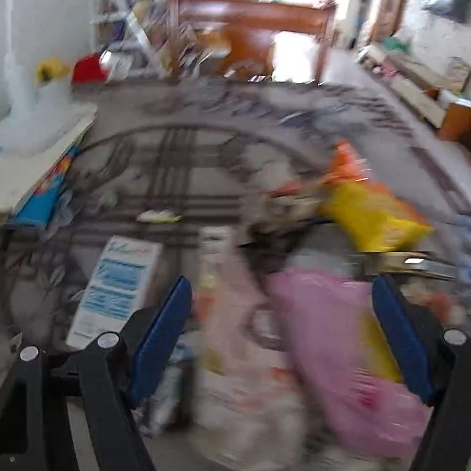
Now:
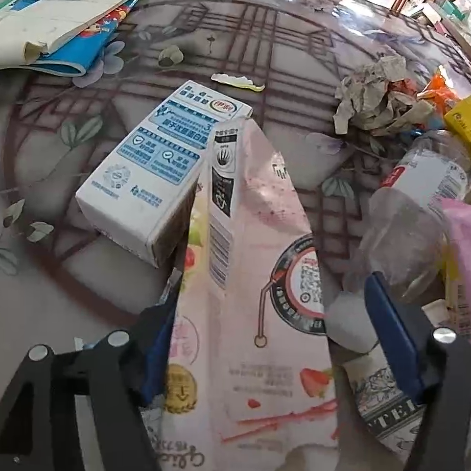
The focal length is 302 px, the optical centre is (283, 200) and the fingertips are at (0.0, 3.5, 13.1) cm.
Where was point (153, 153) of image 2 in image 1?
[104, 303]
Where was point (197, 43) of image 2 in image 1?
[127, 184]
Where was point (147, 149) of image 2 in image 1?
[100, 301]
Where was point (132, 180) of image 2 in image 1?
[97, 324]
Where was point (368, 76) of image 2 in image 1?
[255, 190]
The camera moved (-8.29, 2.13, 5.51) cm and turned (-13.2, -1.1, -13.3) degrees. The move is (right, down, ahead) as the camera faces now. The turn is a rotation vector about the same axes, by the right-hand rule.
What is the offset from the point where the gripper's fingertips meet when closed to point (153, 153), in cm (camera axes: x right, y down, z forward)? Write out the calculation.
Same point in image 1: (104, 303)
Lens distortion: too large to triangulate
Depth ≈ 14.8 cm
Right of the camera ≈ -6.9 cm
Down from the camera ≈ -2.4 cm
Offset = (right, down, depth) - fingertips = (-6.9, -2.4, 14.8) - (0.0, 3.5, 13.1) = (-6.9, -5.9, 1.7) cm
Would the fingertips close on that exact spot? no
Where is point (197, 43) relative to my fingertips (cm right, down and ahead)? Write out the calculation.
Same point in image 1: (127, 184)
Lens distortion: too large to triangulate
Depth ≈ 27.8 cm
Right of the camera ≈ -9.0 cm
Down from the camera ≈ -16.5 cm
Offset = (right, down, depth) - fingertips = (-9.0, -16.5, 27.8) - (0.0, 3.5, 13.1) = (-9.0, -20.0, 14.7) cm
Would the fingertips close on that exact spot? no
